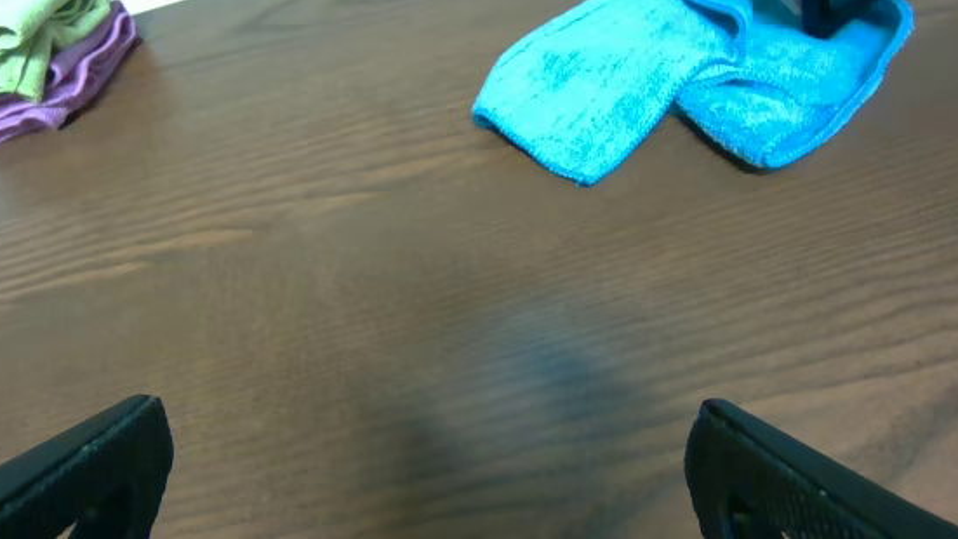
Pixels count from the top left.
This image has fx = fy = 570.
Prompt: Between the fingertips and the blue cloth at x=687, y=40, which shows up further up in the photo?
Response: The blue cloth at x=687, y=40.

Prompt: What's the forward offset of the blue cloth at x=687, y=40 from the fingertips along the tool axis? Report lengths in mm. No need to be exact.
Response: 269mm.

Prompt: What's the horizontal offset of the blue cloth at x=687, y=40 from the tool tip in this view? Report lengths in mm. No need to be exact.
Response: Right by 153mm.

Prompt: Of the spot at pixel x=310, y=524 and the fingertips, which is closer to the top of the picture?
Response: The fingertips.

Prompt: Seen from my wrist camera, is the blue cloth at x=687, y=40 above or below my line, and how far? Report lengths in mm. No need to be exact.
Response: Up by 26mm.

